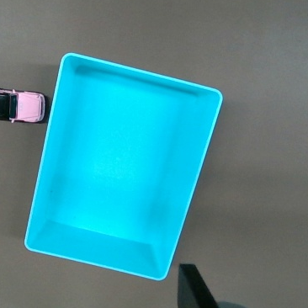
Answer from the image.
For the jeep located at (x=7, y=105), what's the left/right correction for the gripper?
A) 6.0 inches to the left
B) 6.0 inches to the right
A) 6.0 inches to the left
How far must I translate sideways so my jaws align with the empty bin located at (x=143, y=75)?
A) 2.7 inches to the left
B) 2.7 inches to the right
B) 2.7 inches to the right
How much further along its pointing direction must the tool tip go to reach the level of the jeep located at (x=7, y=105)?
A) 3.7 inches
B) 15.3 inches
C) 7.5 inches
B) 15.3 inches
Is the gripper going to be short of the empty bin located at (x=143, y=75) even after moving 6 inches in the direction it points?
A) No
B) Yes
B) Yes
